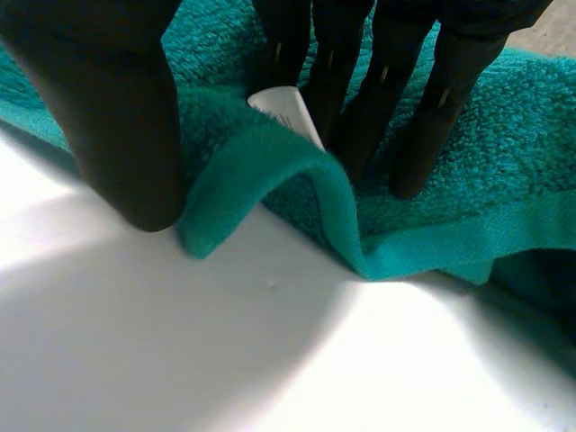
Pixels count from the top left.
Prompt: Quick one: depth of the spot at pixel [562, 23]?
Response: 52.2 centimetres

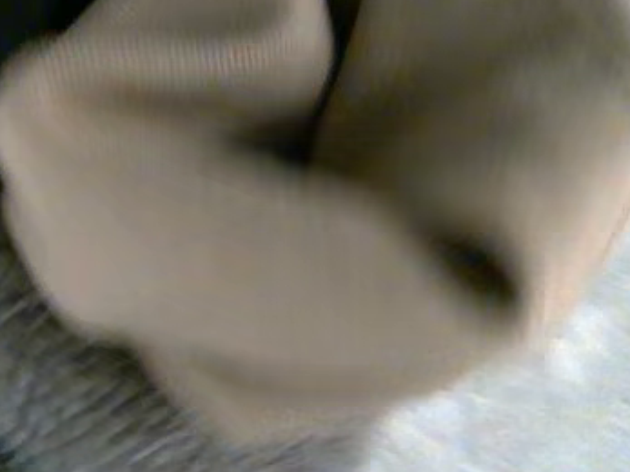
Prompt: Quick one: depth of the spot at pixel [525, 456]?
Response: 53.8 centimetres

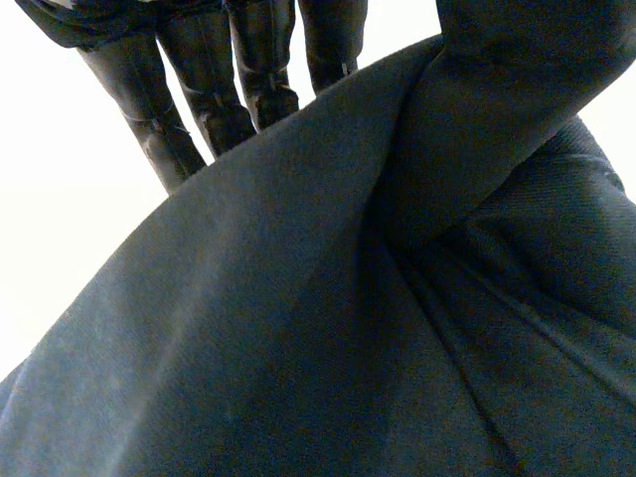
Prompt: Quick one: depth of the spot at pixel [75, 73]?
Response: 57.8 centimetres

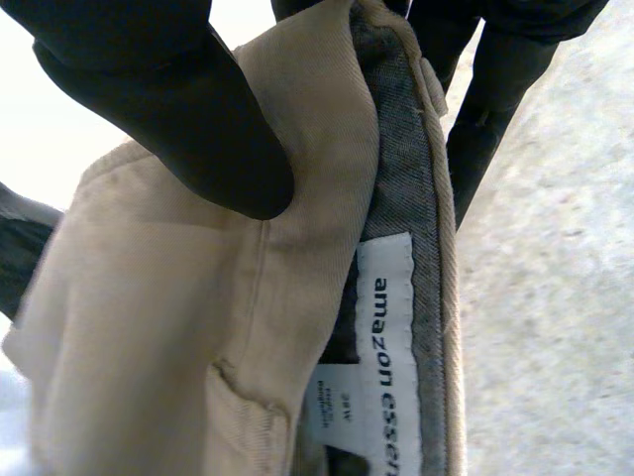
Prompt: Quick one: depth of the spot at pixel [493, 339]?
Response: 66.0 centimetres

